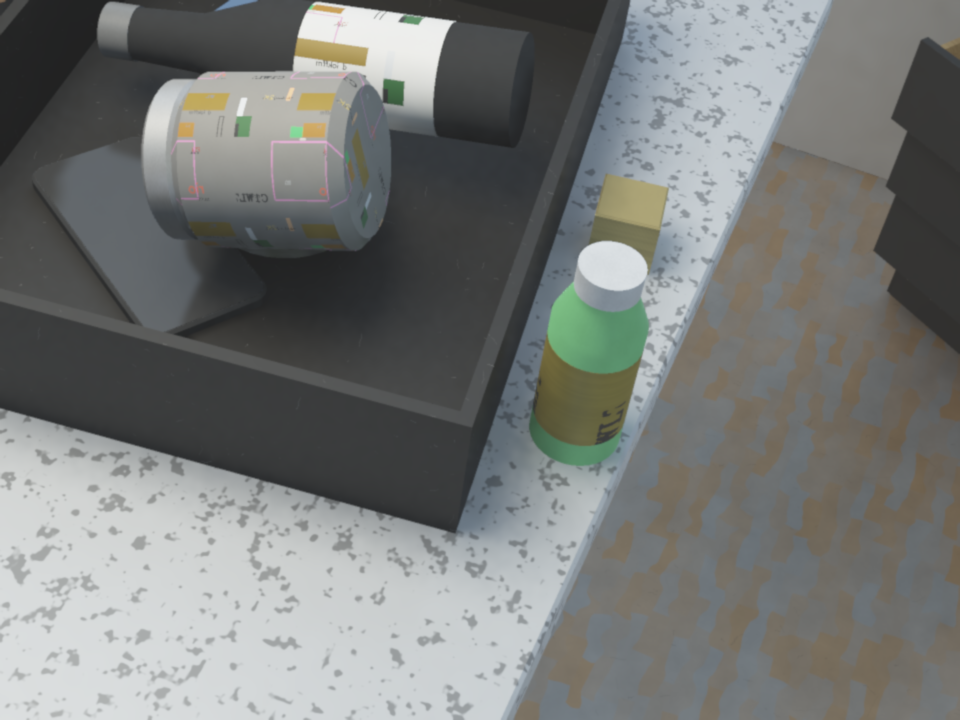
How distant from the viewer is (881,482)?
6.468ft

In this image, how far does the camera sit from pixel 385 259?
0.80 meters

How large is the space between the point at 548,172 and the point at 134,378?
0.22 meters

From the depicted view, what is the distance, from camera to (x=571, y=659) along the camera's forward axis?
1747 millimetres

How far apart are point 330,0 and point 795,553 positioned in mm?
1141

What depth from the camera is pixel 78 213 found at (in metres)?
0.79

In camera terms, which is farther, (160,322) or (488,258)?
(488,258)

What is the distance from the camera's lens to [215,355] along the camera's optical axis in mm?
650

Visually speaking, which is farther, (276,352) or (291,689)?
(276,352)

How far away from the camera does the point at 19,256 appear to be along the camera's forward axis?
77.7 centimetres

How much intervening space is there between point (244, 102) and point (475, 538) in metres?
0.22

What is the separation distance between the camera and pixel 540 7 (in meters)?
0.95

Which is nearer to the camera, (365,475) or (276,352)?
(365,475)

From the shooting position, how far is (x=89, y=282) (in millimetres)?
770

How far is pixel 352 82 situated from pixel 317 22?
0.11m

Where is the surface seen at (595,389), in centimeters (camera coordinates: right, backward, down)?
(5.1, -68.6, 1.3)

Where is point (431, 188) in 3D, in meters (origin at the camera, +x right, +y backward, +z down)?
(-0.027, -0.844, -0.094)
